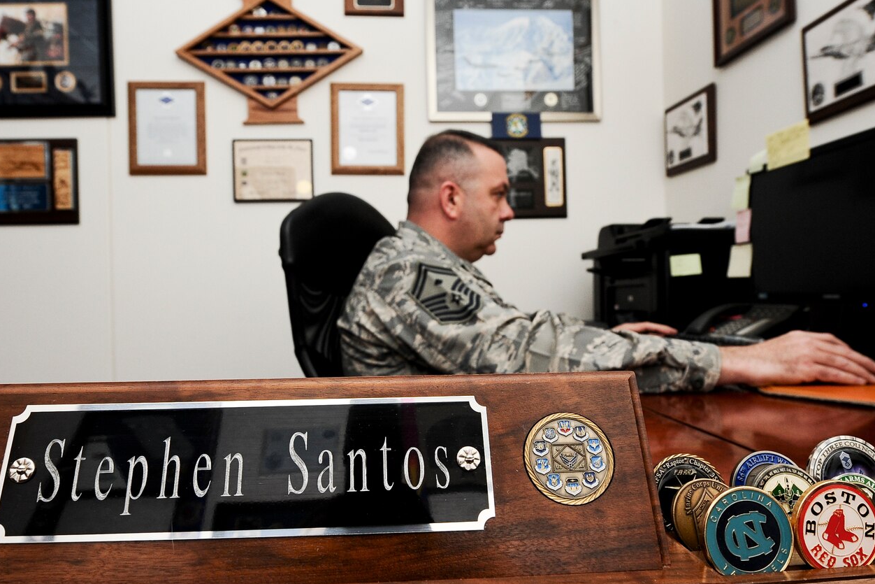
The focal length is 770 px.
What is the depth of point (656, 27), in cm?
241.2
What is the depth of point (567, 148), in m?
2.381
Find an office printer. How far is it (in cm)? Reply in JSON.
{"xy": [663, 271], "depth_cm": 181.8}
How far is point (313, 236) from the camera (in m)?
1.457
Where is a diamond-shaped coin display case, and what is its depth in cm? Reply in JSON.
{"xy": [269, 53], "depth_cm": 227.5}
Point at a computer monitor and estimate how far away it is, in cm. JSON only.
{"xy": [869, 215], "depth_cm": 133.0}
